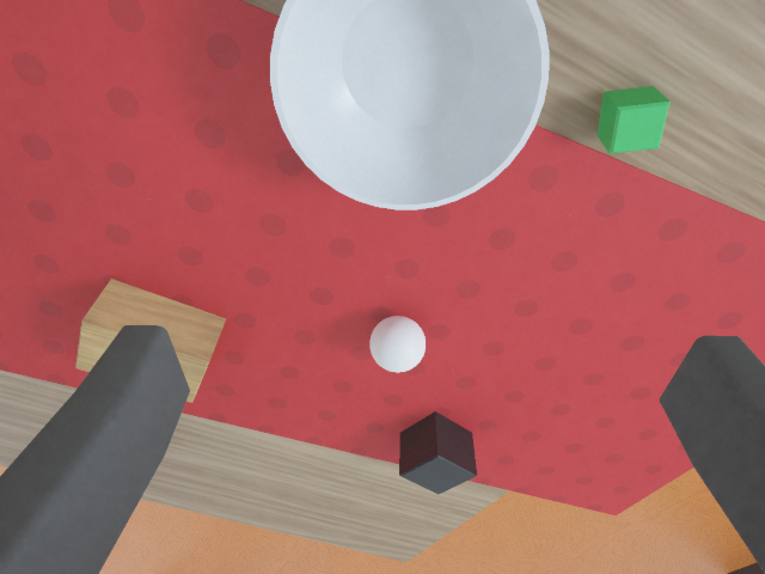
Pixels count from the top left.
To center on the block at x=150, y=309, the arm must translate left.
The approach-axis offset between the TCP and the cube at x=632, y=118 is 6.5 inches.
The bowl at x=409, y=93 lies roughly 7.3 inches from the fingertips.
